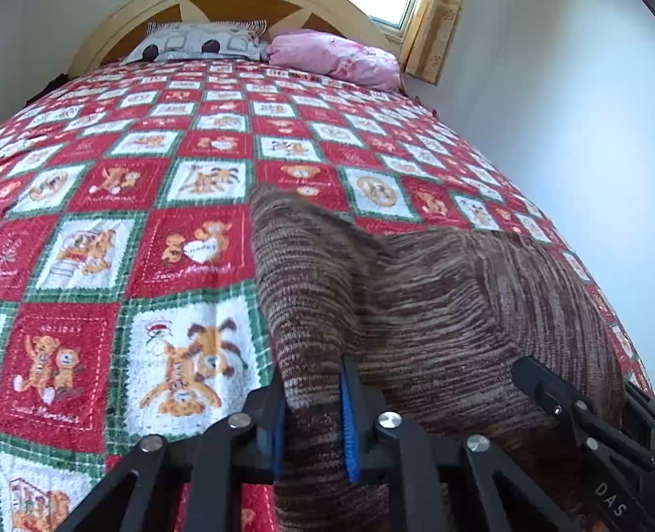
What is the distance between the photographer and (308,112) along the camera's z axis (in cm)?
51.1

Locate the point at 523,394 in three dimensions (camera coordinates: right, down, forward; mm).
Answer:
(113, 70, 126)

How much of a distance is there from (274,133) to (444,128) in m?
0.732

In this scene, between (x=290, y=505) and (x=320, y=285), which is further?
(x=320, y=285)

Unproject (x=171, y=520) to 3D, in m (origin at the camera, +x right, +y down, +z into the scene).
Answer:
(-0.037, 0.061, 0.042)

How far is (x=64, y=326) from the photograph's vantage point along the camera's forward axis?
0.125 m

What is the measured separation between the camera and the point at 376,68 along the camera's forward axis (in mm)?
1010

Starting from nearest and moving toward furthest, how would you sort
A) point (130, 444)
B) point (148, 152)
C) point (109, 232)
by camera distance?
point (130, 444), point (109, 232), point (148, 152)

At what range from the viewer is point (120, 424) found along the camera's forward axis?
10.5cm

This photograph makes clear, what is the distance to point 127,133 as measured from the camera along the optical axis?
0.299 meters

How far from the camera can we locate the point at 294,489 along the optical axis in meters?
0.072

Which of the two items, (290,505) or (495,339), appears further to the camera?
(495,339)

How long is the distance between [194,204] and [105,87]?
721 millimetres

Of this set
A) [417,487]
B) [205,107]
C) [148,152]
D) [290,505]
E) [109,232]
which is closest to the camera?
[417,487]

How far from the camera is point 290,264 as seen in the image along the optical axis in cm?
12.7

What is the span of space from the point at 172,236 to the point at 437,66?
181.9cm

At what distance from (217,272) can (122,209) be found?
0.118 metres

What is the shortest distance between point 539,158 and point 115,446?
190.1cm

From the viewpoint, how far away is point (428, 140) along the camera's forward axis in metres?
0.632

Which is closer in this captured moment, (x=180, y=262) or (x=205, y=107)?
(x=180, y=262)

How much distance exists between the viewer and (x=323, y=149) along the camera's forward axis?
1.284 ft

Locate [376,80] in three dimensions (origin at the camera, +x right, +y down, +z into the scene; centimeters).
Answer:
(21.0, -78.0, 102.5)

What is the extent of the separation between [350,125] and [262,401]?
0.544 meters
